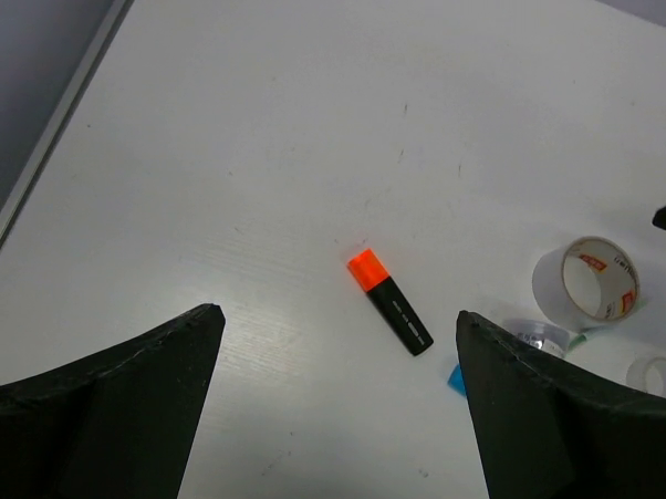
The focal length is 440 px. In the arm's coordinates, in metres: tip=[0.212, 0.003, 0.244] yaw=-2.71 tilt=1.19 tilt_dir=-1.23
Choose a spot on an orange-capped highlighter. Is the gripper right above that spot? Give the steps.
Orange-capped highlighter: at (367, 270)
Spot straight below the gripper: (290, 367)
Gap right in the picture ≈ 0.063 m
Gap up in the picture ≈ 0.085 m
Picture right, in the arm's axes = (cos(yaw), sin(yaw)) = (cos(-2.71), sin(-2.71)) = (-0.908, -0.418)
Picture up, in the arm's axes = (-sin(yaw), cos(yaw)) = (0.418, -0.908)
Move = gap right * picture right + gap up * picture up = 0.063 * (-0.908, -0.418) + 0.085 * (0.418, -0.908) = (-0.022, -0.104) m
Target = tip + move = (0.212, 0.003) + (-0.022, -0.104) = (0.190, -0.101) m
Length of the move = sqrt((-0.022)^2 + (-0.104)^2) = 0.106 m
Lined up (within 0.02 m)? 0.106 >= 0.02, so no
